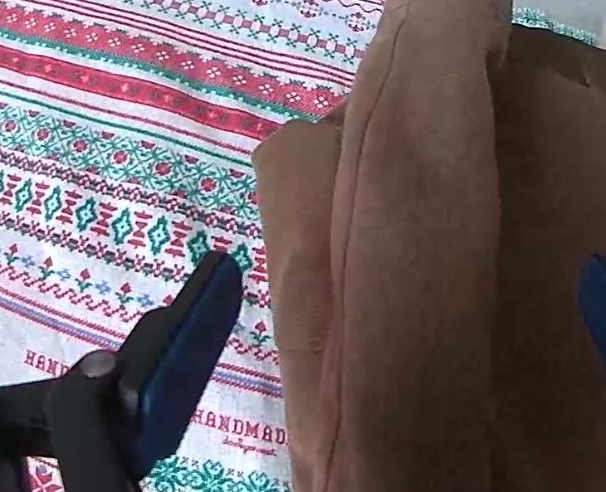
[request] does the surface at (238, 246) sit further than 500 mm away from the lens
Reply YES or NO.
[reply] NO
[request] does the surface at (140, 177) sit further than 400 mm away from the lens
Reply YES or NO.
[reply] NO
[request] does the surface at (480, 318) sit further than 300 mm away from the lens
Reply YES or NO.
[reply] NO
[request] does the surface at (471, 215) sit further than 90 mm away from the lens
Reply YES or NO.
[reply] YES
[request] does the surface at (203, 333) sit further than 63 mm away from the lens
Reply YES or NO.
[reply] YES
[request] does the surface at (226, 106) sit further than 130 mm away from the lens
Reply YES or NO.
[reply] YES
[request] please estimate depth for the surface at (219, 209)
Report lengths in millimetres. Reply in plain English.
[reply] The estimated depth of the surface at (219, 209) from the camera is 212 mm.
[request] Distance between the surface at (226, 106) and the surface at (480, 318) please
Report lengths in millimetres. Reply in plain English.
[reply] The surface at (226, 106) and the surface at (480, 318) are 162 mm apart.
